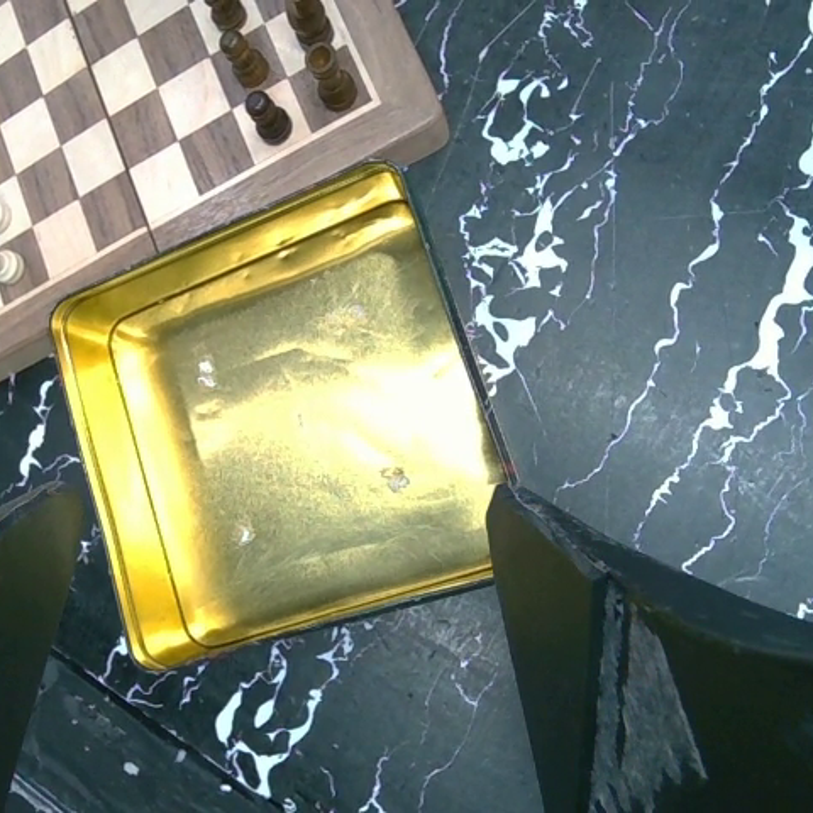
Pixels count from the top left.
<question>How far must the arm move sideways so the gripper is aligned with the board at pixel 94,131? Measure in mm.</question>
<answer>left: 100 mm</answer>
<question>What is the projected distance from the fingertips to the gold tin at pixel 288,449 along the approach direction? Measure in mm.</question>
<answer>about 126 mm</answer>
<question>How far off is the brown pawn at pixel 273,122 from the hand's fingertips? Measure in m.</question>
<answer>about 0.225 m</answer>
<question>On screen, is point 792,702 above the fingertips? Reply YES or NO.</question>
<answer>NO</answer>
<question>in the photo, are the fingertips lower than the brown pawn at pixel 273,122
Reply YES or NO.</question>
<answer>YES</answer>
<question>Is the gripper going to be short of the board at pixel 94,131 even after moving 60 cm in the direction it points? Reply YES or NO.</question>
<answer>NO</answer>
